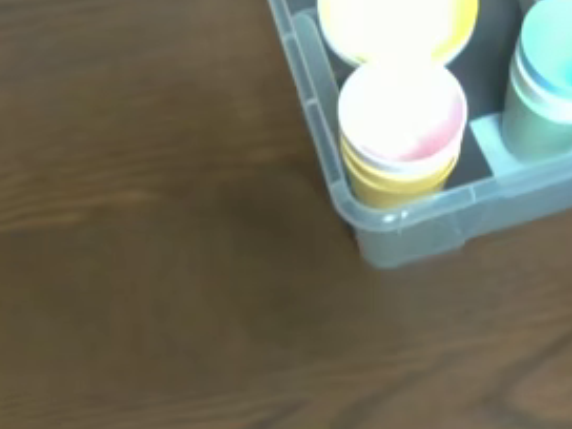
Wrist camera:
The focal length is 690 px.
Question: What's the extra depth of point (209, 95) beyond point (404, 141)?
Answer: 16.3 cm

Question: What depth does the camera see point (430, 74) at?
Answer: 40.9 cm

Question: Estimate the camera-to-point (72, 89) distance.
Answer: 59.5 cm

